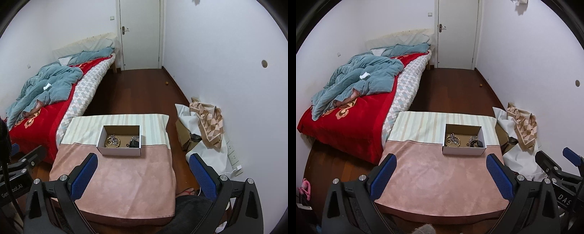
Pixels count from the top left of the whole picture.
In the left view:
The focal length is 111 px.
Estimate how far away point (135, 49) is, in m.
1.985
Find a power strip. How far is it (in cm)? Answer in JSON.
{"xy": [233, 154], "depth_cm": 59.2}
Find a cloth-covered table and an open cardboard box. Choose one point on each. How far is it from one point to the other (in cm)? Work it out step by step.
Cloth-covered table: pixel (115, 176), depth ≈ 40.2 cm
Open cardboard box: pixel (118, 151), depth ≈ 43.5 cm
Difference in the image plane ≈ 10.2 cm
Depth difference = 43.5 - 40.2 = 3.3 cm
Distance = sqrt(difference in the image plane^2 + depth difference^2) = sqrt(10.2^2 + 3.3^2) = 10.7 cm
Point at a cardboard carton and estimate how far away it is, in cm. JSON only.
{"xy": [182, 134], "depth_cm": 92.3}
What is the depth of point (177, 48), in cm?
135.5
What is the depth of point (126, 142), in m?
0.518
